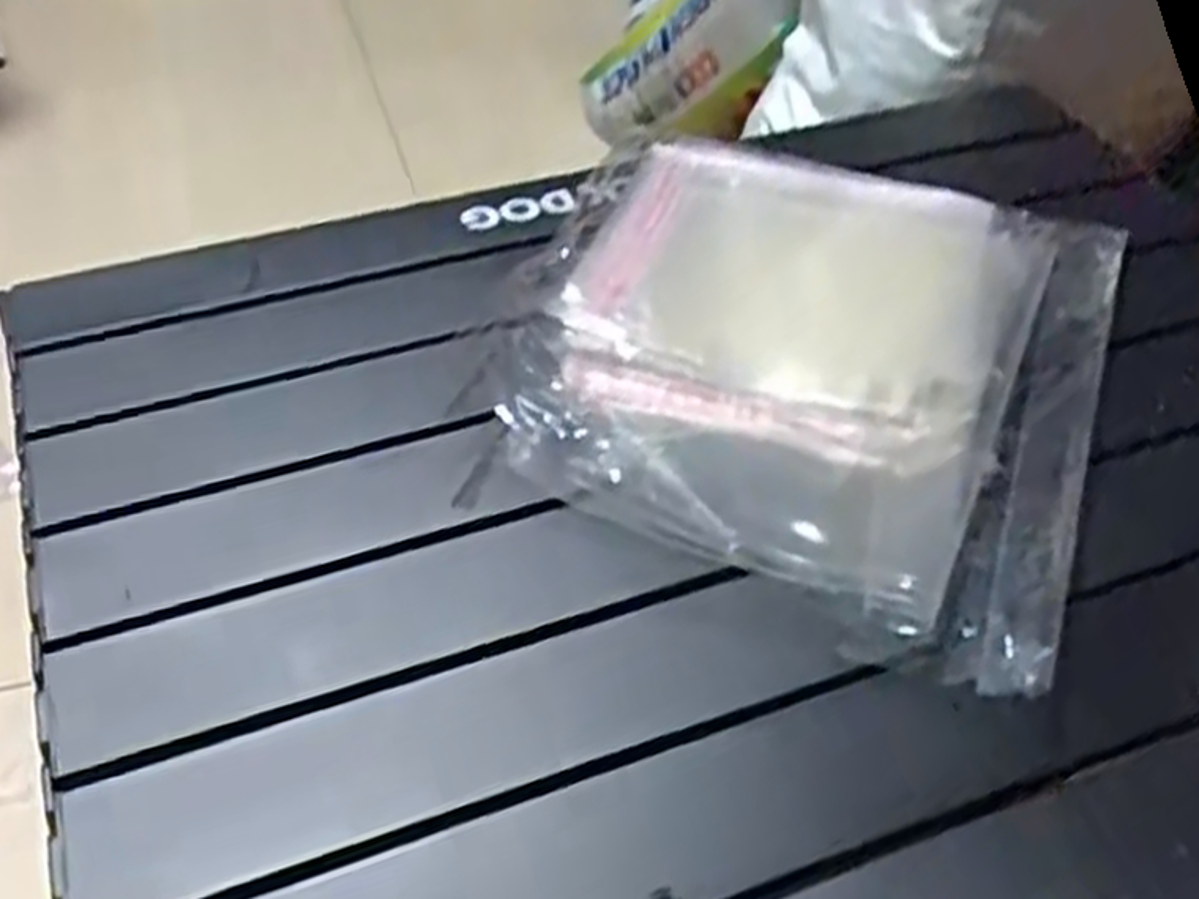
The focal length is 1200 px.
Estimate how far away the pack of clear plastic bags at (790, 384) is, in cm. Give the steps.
Opposite edges: (454, 399), (1077, 545)
Actual span ≈ 28.4 cm
Apparent span = √((1077 − 454)² + (545 − 399)²) = 640 px
Depth = focal length × actual span ÷ apparent span = 1200 × 28.4 ÷ 640 = 53.2 cm
